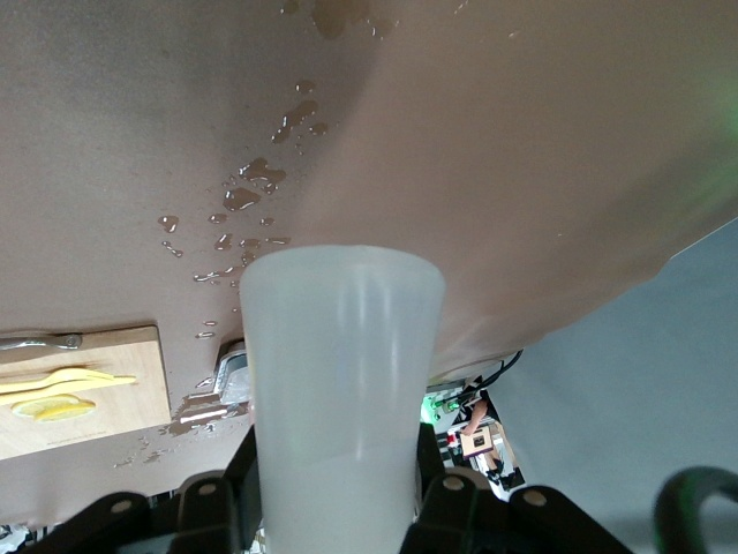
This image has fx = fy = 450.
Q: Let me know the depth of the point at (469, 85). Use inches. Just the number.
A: 10.7
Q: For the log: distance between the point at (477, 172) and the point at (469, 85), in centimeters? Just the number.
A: 9.6
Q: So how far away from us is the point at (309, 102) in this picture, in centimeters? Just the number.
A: 24.7
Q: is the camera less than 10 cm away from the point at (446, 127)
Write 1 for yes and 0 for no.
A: 0
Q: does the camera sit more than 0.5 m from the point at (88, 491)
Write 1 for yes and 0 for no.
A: 1
